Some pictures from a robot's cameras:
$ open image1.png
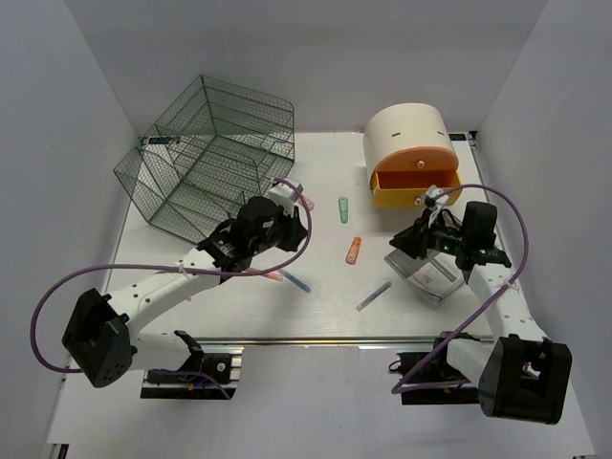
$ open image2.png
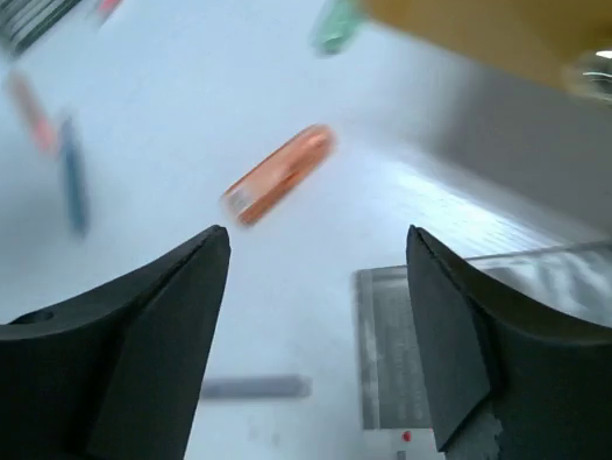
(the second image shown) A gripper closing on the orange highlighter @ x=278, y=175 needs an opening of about 2.8 cm.
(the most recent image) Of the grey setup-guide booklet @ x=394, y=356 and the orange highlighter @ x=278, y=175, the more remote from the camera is the orange highlighter.
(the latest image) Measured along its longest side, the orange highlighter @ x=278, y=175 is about 8.6 cm.
